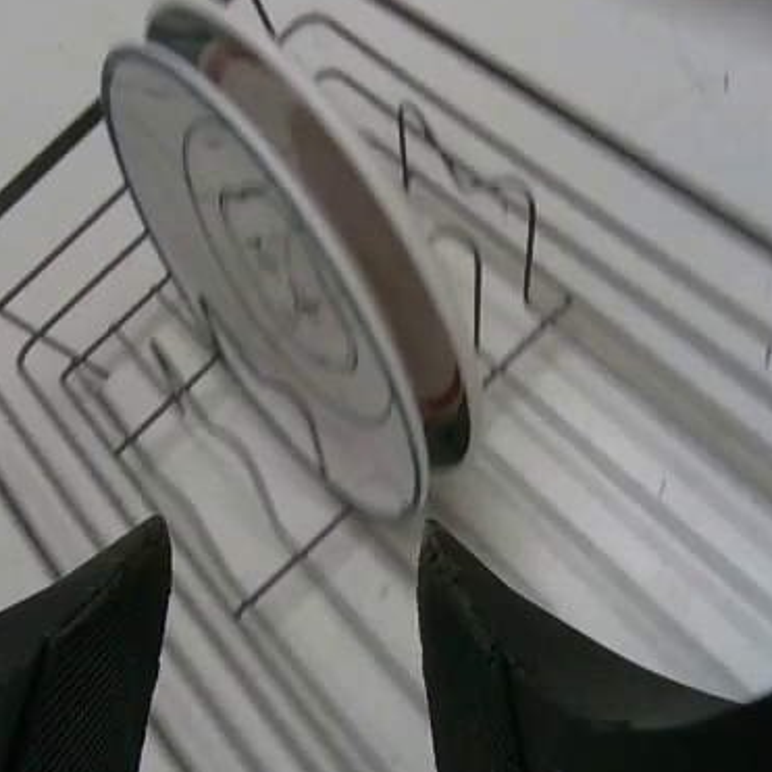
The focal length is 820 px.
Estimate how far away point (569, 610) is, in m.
0.341
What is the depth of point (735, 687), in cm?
31.3
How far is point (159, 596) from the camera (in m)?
0.138
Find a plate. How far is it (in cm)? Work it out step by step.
Position in the image: (286, 105)
Edge pixels: (199, 3), (478, 423)
Span in the image = sqrt((478 - 199)^2 + (423 - 3)^2) = 504 px
Physical span ≈ 15.6 cm
Distance = focal length * physical span / span in the image = 820 * 15.6 / 504 = 25.4 cm
